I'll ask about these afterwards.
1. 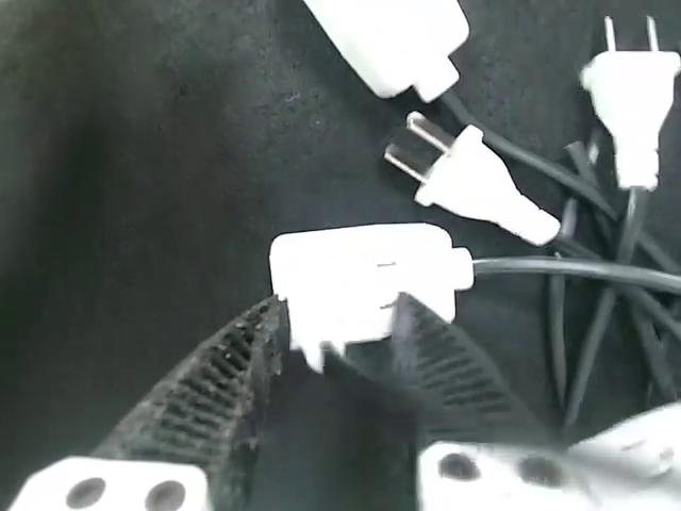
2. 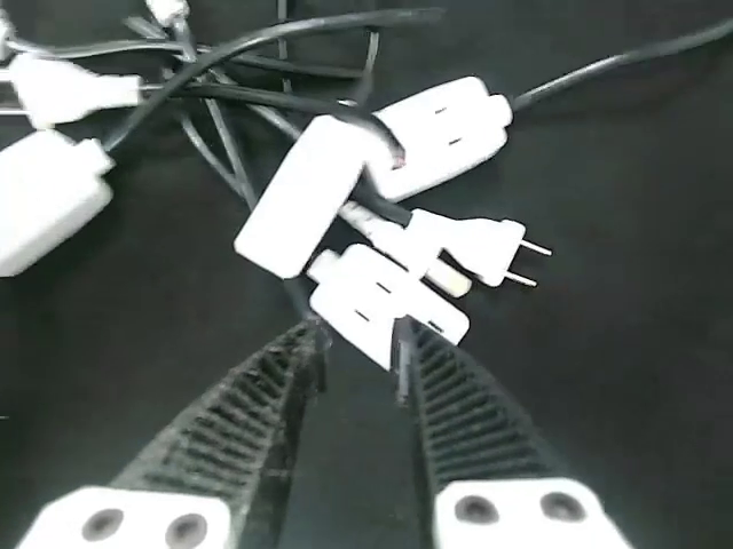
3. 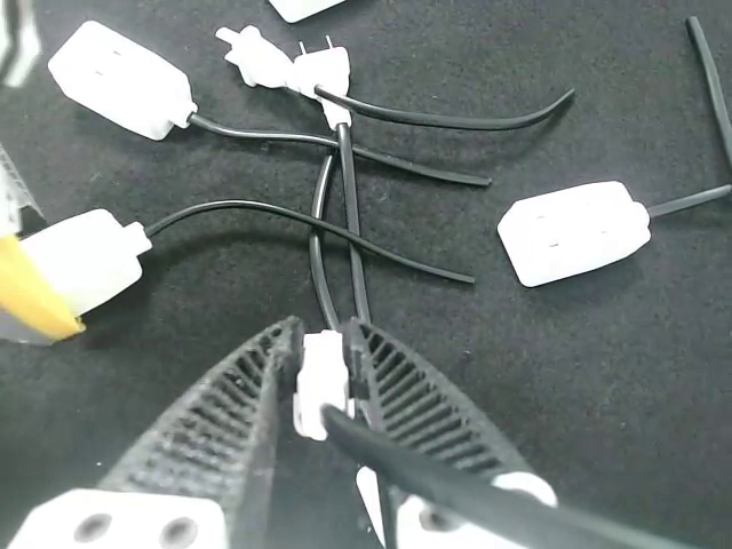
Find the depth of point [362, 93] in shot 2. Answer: 19.8 cm
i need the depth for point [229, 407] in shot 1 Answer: 9.2 cm
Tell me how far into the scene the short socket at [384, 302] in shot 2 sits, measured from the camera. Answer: 17.8 cm
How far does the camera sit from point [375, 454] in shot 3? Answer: 8.9 cm
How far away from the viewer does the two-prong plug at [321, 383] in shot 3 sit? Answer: 11.7 cm
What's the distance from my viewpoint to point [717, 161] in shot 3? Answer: 22.1 cm
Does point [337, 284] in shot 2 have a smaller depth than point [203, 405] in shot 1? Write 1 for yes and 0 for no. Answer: 0
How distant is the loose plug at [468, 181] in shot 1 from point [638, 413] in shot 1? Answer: 9.6 cm
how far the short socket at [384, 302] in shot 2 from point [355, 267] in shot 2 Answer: 1.6 cm
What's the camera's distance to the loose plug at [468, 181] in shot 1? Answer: 13.4 cm
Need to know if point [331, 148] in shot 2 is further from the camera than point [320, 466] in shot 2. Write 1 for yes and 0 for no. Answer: 0
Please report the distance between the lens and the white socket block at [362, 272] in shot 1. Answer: 12.8 cm
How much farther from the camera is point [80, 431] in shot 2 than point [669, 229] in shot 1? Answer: 3.1 cm
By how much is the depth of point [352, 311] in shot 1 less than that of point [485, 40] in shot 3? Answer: 11.7 cm
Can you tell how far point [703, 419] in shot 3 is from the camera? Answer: 18.4 cm
